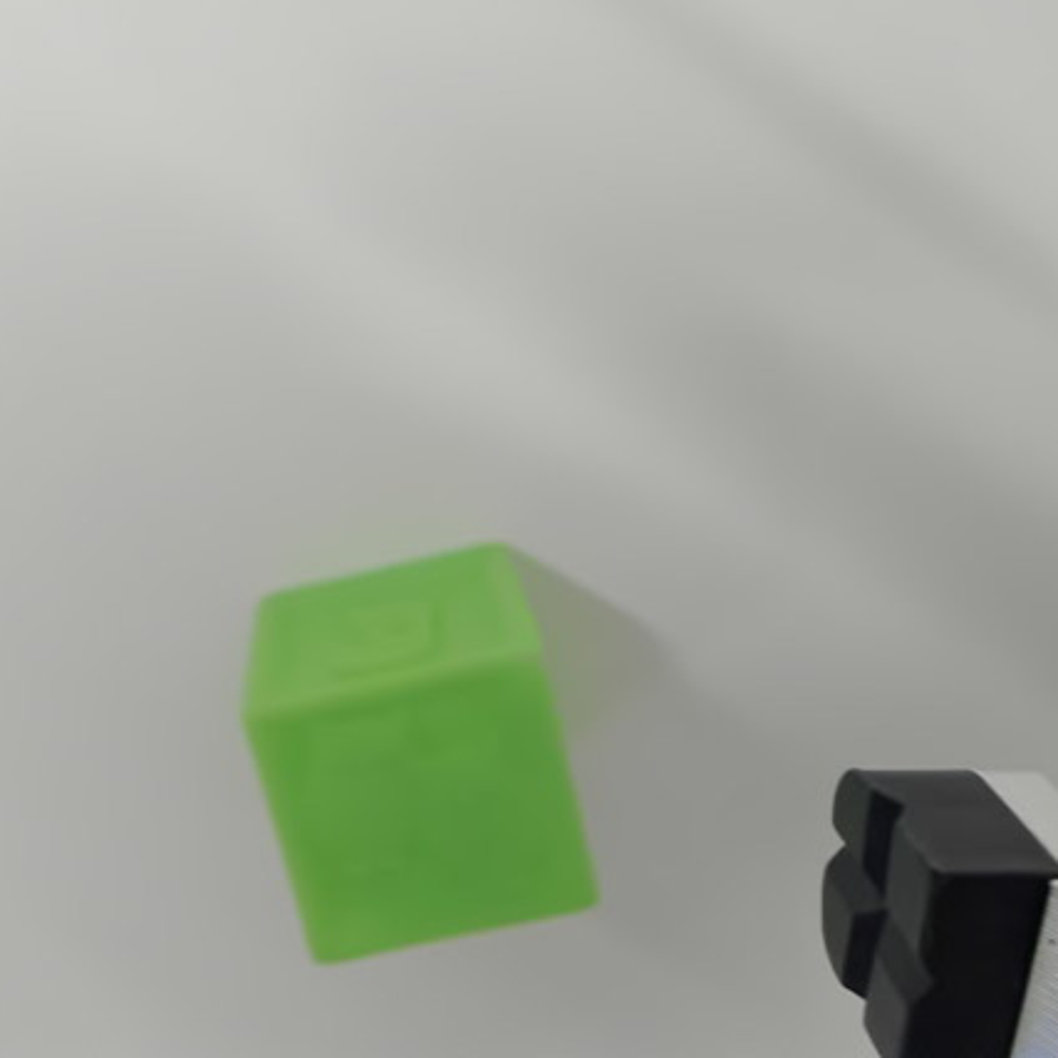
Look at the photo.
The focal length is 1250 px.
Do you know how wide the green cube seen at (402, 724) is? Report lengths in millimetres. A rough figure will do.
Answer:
49
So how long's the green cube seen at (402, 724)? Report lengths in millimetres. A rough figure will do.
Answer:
70
